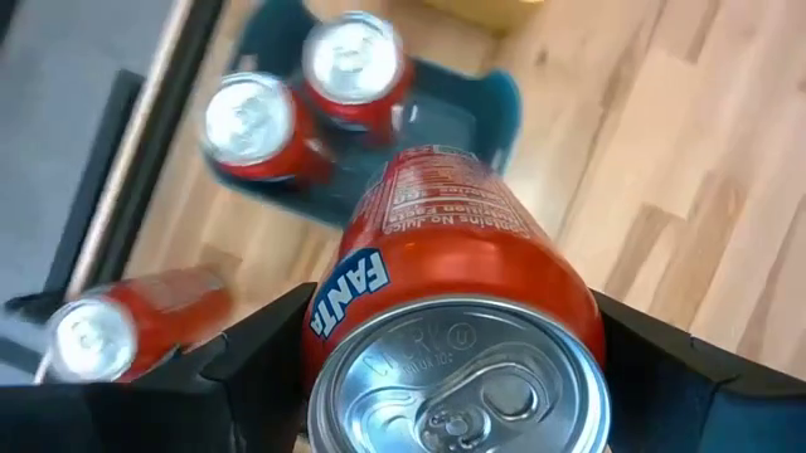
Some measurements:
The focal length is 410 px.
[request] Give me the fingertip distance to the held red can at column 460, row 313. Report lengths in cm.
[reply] The held red can at column 460, row 313 lies roughly 4.4 centimetres from the fingertips.
